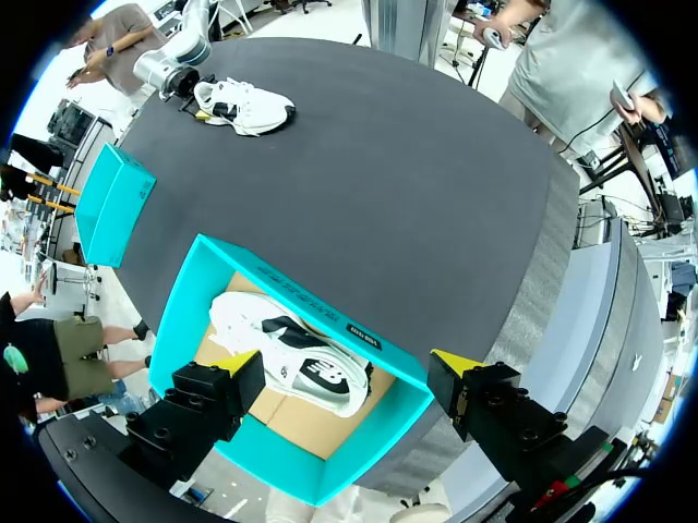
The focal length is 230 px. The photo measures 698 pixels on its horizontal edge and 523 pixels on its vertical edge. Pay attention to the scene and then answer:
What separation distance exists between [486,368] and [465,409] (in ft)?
0.058

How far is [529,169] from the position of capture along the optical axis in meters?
0.380

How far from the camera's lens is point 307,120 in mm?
427

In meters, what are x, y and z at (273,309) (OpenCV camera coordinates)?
(-0.115, 0.067, 0.341)

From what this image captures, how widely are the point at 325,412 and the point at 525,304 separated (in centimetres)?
44.2

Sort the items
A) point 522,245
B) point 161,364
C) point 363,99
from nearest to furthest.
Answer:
point 161,364 < point 522,245 < point 363,99

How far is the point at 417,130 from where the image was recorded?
406 millimetres

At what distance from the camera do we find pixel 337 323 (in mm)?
293

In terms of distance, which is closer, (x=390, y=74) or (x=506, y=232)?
(x=506, y=232)

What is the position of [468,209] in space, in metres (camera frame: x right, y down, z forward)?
(0.229, -0.108, 0.384)

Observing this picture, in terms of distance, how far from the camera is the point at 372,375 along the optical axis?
367mm

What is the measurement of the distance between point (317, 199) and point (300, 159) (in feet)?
0.330

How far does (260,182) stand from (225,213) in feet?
0.318

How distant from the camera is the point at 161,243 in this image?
43.3 cm

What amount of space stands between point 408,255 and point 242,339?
0.975 ft

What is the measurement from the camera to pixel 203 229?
1.389 ft

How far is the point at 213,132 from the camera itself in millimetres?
451

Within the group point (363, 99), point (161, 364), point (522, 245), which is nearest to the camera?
point (161, 364)

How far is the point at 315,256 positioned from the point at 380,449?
0.322 metres

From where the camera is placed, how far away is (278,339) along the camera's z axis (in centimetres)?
29.8

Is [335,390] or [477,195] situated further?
[477,195]

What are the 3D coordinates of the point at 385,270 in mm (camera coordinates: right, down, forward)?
(64, 6, 386)

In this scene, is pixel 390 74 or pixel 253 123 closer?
pixel 253 123
